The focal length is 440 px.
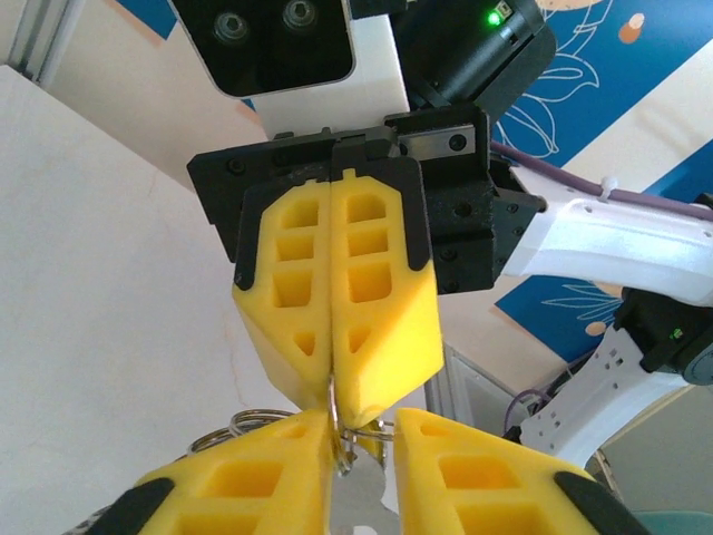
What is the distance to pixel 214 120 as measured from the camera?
2.053 feet

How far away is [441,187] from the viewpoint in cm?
15.3

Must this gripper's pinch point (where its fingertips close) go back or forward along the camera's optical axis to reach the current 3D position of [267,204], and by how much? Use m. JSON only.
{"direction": "forward", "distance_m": 0.031}

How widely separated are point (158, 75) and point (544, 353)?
81.5 centimetres

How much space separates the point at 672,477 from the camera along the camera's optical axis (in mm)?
1302

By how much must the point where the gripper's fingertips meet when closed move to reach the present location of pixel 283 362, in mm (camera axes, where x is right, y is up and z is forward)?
(-18, 13, 6)

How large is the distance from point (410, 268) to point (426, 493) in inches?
2.08

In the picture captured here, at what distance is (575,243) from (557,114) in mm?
419

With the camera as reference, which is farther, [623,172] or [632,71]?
[623,172]

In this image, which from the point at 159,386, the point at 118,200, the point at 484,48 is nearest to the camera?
the point at 484,48

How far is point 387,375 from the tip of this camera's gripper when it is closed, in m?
0.01

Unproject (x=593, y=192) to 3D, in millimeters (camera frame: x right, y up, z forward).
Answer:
(150, 47, 276)

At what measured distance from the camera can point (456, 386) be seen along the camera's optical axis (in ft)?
2.51

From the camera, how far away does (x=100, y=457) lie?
1.078ft

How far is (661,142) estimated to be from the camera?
0.62m

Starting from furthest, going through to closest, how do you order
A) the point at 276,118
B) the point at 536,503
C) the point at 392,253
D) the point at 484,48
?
the point at 484,48 → the point at 276,118 → the point at 392,253 → the point at 536,503

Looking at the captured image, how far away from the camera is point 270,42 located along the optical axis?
11.5 cm

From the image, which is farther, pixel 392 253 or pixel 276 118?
pixel 276 118

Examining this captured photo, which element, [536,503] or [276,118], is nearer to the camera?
[536,503]

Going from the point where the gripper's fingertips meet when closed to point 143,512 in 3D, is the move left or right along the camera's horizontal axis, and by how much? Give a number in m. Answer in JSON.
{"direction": "left", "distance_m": 0.030}

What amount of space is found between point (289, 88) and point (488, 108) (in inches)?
4.80

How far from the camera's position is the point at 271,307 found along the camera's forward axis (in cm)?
10.4

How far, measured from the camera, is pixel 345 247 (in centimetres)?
11.0

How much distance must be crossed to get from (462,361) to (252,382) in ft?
1.64

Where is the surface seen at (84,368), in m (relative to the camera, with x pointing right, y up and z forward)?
(-0.228, -0.085, 0.362)

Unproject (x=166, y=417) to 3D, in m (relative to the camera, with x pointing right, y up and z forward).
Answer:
(-0.168, -0.132, 0.383)

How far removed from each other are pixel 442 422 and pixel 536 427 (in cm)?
48.7
